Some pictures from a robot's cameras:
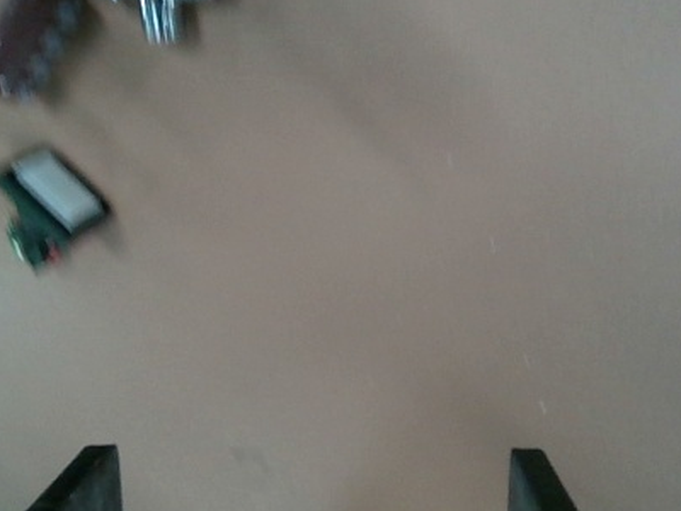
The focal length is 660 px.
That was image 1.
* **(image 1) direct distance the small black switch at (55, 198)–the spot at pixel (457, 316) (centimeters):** 20.8
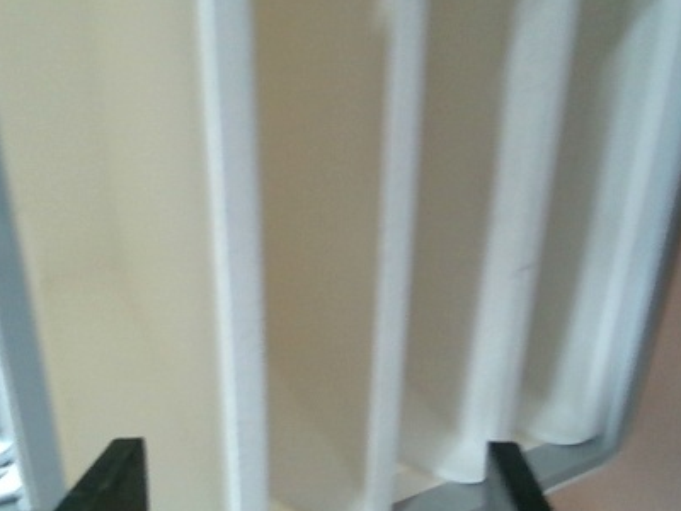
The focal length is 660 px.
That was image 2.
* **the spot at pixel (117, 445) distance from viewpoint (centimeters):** 14.8
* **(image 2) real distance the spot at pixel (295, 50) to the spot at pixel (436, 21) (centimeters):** 5.2
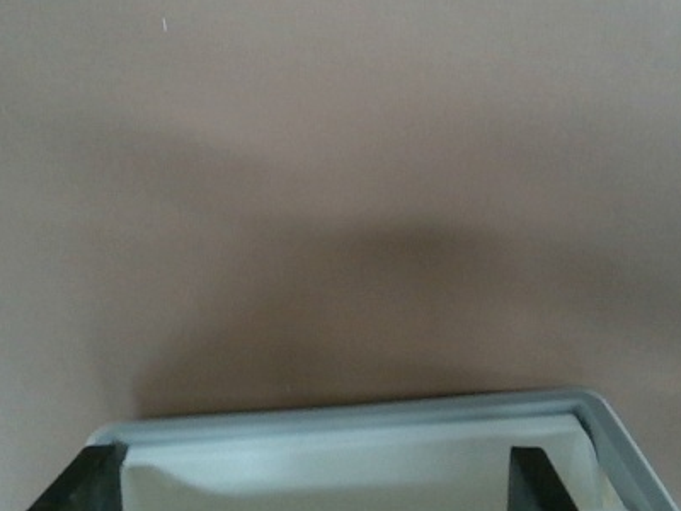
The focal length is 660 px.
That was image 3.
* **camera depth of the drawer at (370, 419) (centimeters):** 36.1
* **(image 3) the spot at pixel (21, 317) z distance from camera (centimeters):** 34.7
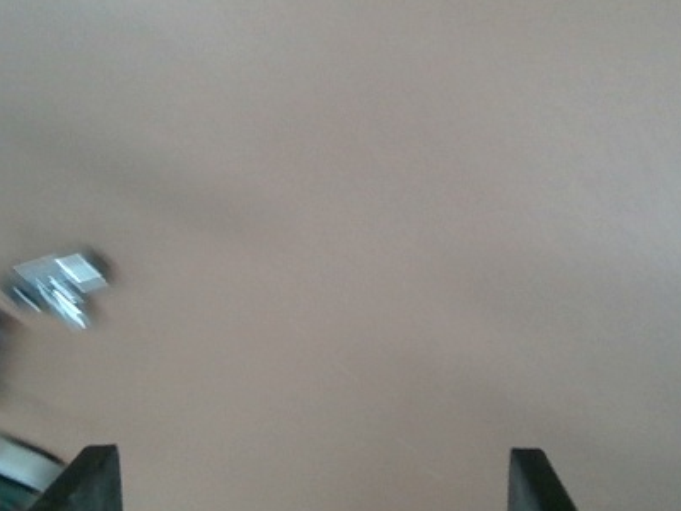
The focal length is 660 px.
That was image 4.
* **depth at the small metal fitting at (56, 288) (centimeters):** 39.9
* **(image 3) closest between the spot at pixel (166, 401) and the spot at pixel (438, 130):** spot at pixel (438, 130)
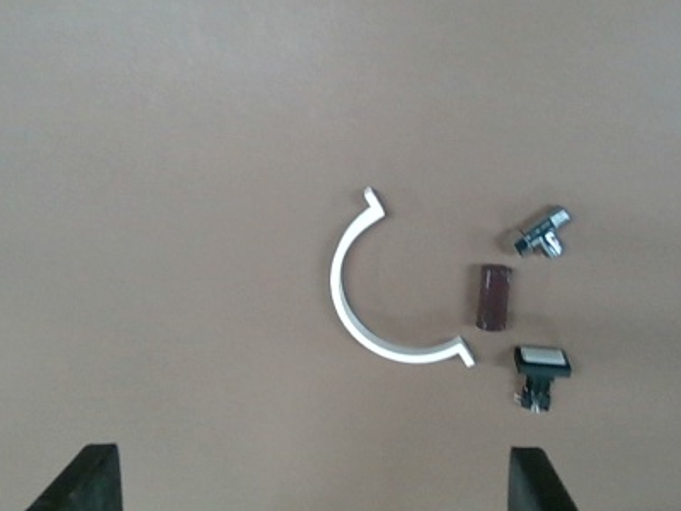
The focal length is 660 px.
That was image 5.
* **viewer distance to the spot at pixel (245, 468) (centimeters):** 72.5
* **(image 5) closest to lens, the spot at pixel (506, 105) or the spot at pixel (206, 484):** spot at pixel (506, 105)
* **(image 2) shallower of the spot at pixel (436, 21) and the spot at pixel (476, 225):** spot at pixel (436, 21)
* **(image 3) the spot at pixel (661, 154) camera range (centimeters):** 31.2
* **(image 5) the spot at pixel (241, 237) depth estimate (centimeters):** 66.9
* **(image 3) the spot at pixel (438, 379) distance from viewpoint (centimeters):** 36.8
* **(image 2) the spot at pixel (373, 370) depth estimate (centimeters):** 27.0
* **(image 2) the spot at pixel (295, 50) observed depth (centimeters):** 21.8
